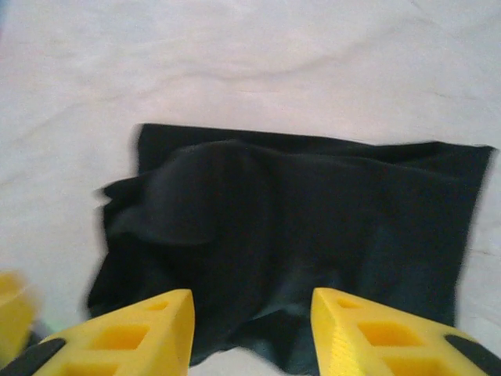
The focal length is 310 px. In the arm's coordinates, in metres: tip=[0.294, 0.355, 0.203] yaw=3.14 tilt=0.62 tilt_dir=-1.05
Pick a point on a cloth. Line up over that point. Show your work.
Cloth: at (297, 220)
Where the gripper would land: (316, 249)
Error right in the image ≈ -0.014 m
Error up in the image ≈ 0.021 m
Image right, in the arm's axes = (cos(yaw), sin(yaw)) = (cos(3.14), sin(3.14)) = (-1.000, 0.002)
Image up, in the arm's axes = (-sin(yaw), cos(yaw)) = (-0.002, -1.000)
Move = error right · image right + error up · image up = -0.014 · (-1.000, 0.002) + 0.021 · (-0.002, -1.000) = (0.014, -0.021) m
Goal = tip + move = (0.294, 0.355) + (0.014, -0.021) = (0.308, 0.334) m
Length of the move = √(0.014² + (-0.021)²) = 0.025 m
Lined up already (within 0.02 m)? 0.025 ≥ 0.02, so no
